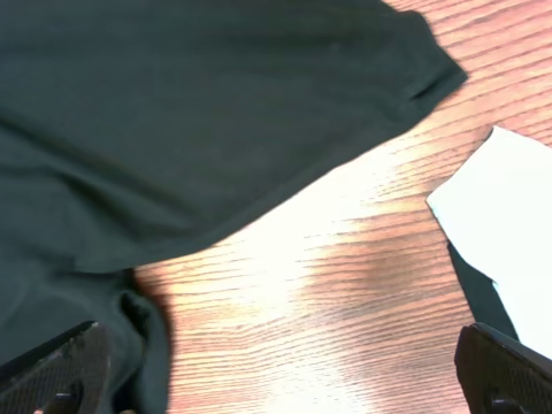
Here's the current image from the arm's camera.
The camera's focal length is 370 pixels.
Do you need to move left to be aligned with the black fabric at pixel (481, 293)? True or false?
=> False.
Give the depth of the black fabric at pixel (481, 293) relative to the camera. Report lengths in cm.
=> Approximately 26 centimeters.
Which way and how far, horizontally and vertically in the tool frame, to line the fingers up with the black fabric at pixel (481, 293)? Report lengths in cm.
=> 14 centimeters right, 10 centimeters down.
